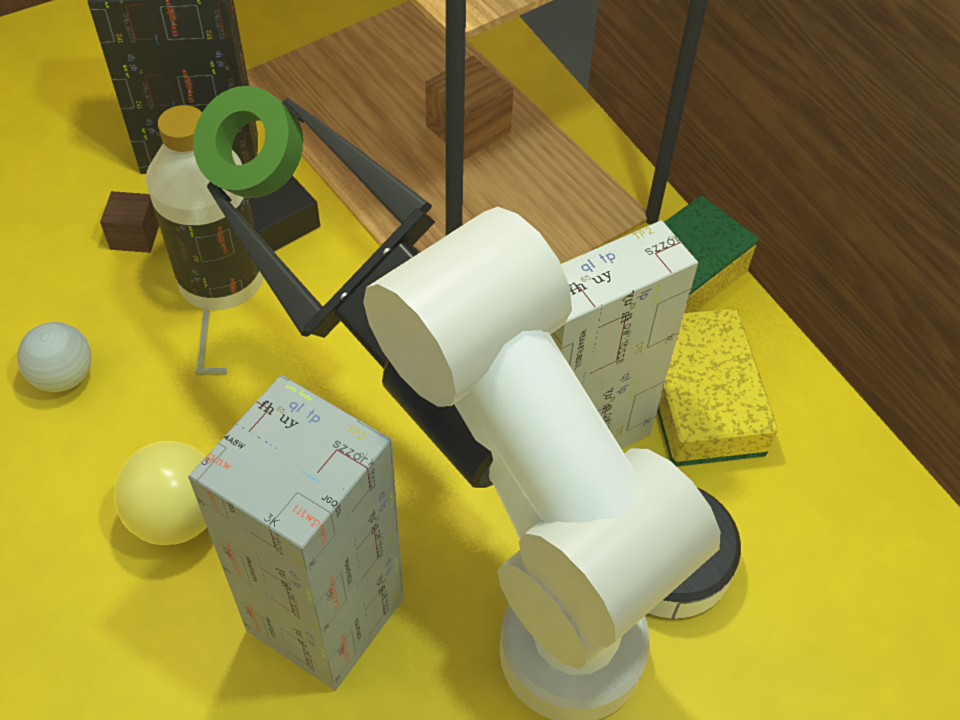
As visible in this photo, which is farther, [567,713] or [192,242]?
[192,242]

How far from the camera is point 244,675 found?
2.327 ft

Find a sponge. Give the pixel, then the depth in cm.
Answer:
(714, 393), 79.4 cm

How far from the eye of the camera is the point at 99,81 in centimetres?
101.0

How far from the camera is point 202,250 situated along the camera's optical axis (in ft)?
2.666

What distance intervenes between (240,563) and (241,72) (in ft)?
1.402

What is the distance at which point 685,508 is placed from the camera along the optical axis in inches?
21.98

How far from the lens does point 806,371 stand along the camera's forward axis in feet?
2.790

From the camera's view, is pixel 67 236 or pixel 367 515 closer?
pixel 367 515

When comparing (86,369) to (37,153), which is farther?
(37,153)

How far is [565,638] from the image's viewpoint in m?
0.599

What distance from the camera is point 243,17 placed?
106.3 cm

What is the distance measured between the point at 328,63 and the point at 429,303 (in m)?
0.571

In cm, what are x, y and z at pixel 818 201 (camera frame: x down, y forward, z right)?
(-17.1, 124.1, 36.5)

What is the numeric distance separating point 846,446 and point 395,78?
497mm

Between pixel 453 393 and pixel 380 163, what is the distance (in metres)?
0.464

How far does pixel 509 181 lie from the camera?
946 millimetres

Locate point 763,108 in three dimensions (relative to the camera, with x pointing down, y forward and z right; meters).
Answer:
(-0.276, 1.261, 0.311)

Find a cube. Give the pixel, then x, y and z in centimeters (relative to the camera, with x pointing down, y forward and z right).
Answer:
[479,106], at (-20.3, 92.3, 0.0)
